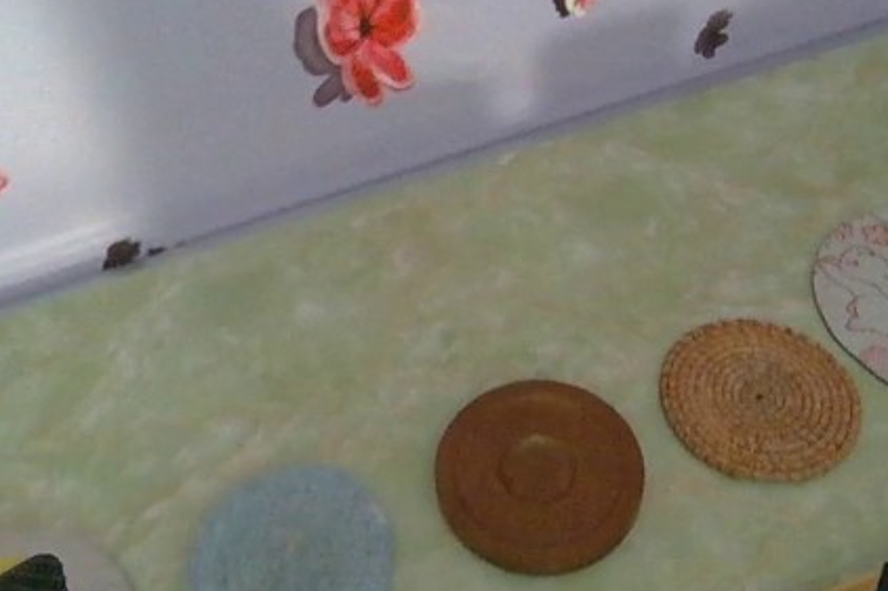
Which direction, right or left, takes the gripper farther from the brown coaster located at (541, 472)? Answer: Left
moving the gripper 20 in forward: do the fingertips end up past the brown coaster located at (541, 472)? Write 1 for yes and 0 for no. Answer: 1
